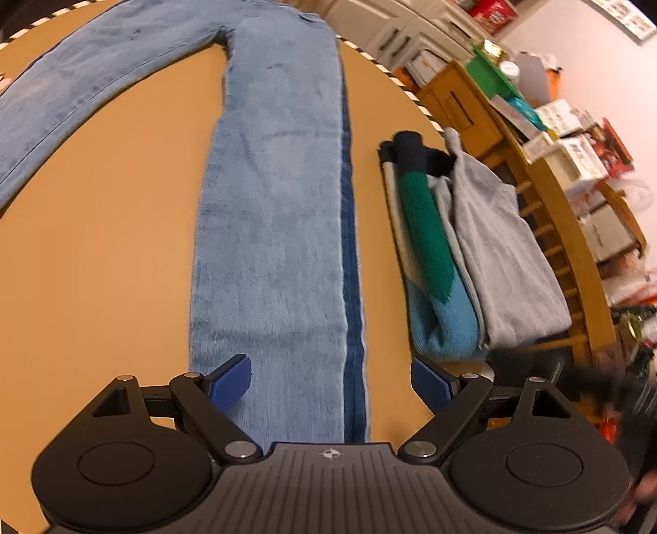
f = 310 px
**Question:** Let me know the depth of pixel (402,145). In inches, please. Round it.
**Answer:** Pixel (402,145) sits about 13 in away.

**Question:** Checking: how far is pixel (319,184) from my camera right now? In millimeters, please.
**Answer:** It's roughly 281 mm from the lens.

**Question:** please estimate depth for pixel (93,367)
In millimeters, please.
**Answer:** Roughly 145 mm from the viewpoint.

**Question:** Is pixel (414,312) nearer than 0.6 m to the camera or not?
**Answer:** yes

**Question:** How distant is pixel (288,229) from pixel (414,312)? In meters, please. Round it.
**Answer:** About 0.14 m apart.

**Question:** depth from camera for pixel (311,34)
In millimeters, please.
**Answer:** About 396 mm from the camera.

